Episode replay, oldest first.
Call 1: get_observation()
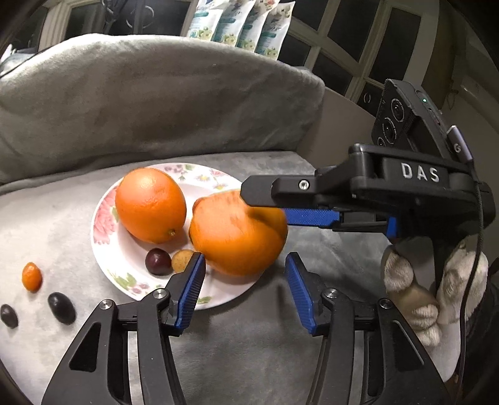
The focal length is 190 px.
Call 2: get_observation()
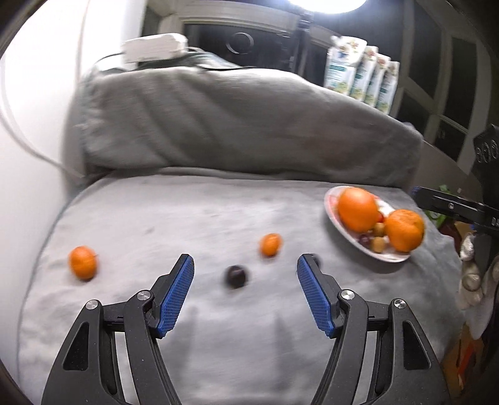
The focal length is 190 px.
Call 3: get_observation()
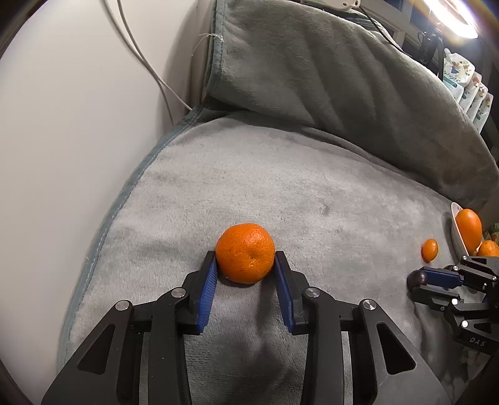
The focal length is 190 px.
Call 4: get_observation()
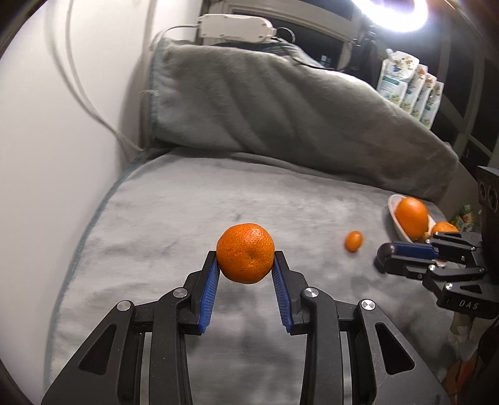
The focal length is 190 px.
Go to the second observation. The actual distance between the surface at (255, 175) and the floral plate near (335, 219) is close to 0.177 metres.
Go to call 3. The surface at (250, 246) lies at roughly 0.103 metres from the camera.
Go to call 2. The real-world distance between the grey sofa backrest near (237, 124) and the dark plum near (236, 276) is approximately 0.229 metres.
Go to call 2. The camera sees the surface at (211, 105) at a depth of 0.266 metres.
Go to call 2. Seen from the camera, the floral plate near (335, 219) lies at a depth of 0.247 metres.
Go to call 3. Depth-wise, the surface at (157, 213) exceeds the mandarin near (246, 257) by 0.035 metres.
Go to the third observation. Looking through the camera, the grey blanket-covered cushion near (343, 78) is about 0.183 metres away.
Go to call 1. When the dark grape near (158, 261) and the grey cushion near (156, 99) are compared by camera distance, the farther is the grey cushion.
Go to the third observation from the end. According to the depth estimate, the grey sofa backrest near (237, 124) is 0.291 metres from the camera.
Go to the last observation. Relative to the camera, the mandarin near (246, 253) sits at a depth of 0.102 metres.
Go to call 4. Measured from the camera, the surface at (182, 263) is 0.173 metres away.
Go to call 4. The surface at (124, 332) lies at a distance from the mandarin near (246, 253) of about 0.073 metres.
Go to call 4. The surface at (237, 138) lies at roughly 0.313 metres from the camera.
